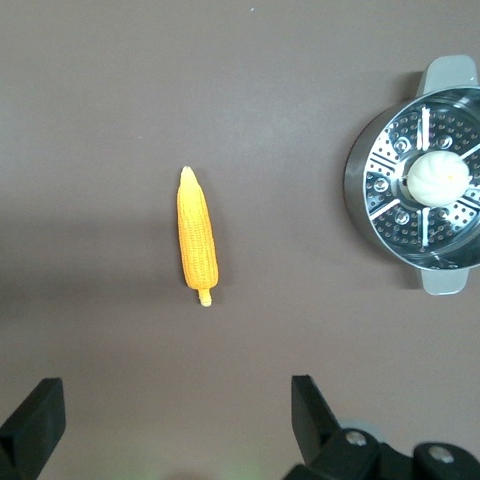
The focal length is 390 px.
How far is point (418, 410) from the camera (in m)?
0.637
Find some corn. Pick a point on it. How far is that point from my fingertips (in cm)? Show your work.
Where the fingertips would meet: at (178, 382), depth ≈ 16.4 cm
Corn: at (196, 244), depth ≈ 55.6 cm
Ahead = object depth − fingertip depth = 55.6 − 16.4 = 39.2 cm
Right of the fingertips ≈ 0.0 cm
Down from the fingertips ≈ -5.6 cm
Distance = √(ahead² + right² + down²) = √(39.2² + 0.0² + (-5.6)²) = 39.6 cm
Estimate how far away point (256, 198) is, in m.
0.581
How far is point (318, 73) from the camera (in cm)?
54.4
